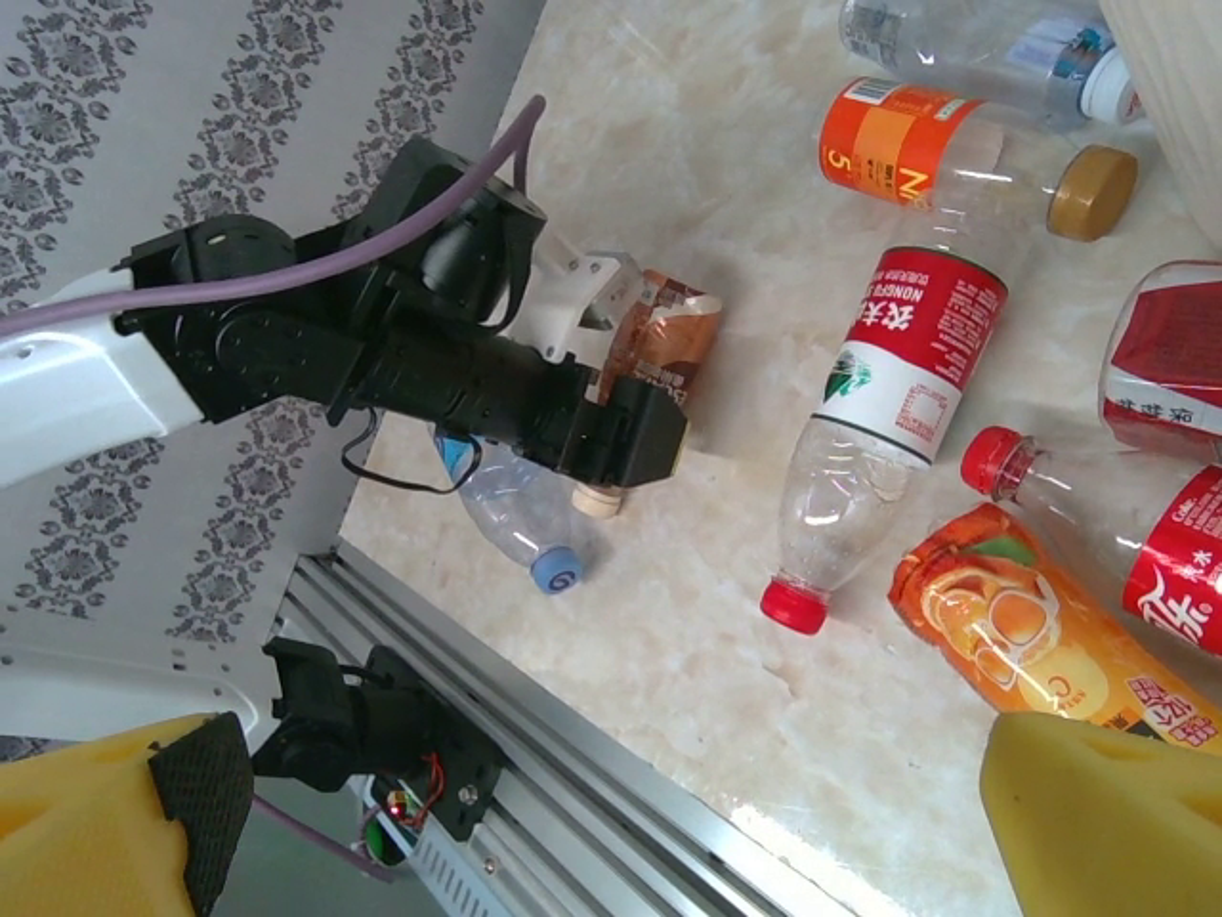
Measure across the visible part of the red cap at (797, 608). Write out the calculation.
Real size ≈ 3.2 cm
Edge pixels: (762, 596), (825, 618)
Size in pixels = √((825 − 762)² + (618 − 596)²) = 67 px
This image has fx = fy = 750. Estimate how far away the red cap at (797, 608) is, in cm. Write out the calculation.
Distance = focal length × real size / size in pixels = 750 × 3.2 / 67 = 35.8 cm
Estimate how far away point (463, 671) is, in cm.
59.2
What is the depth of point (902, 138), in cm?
37.8
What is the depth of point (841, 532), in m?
0.36
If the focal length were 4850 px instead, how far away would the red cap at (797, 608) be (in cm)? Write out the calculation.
Distance = focal length × real size / size in pixels = 4850 × 3.2 / 67 = 231.6 cm
